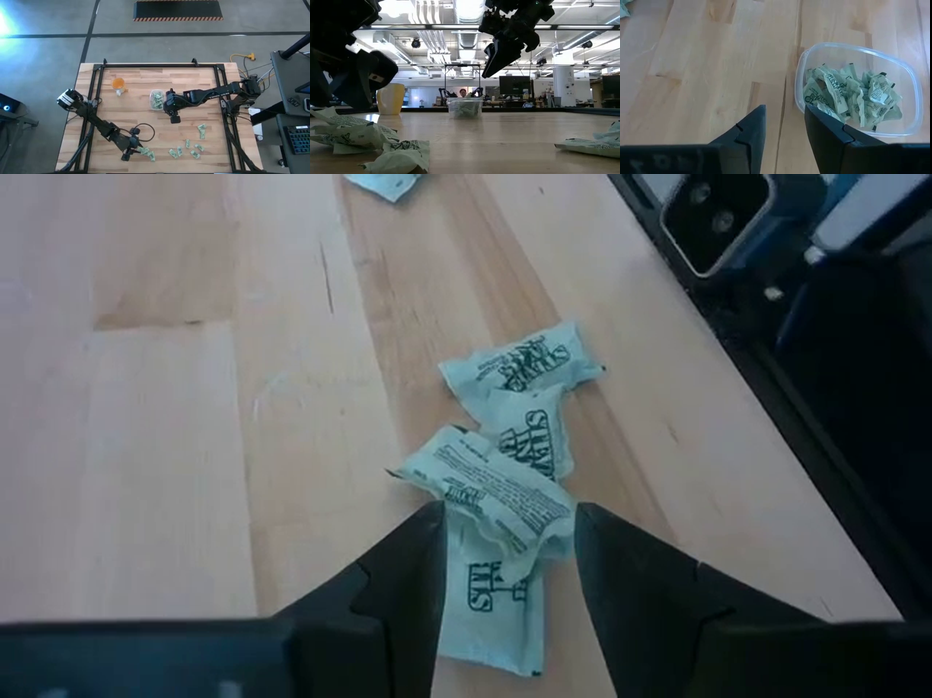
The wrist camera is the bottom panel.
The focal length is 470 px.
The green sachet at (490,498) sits 125 millimeters from the camera.
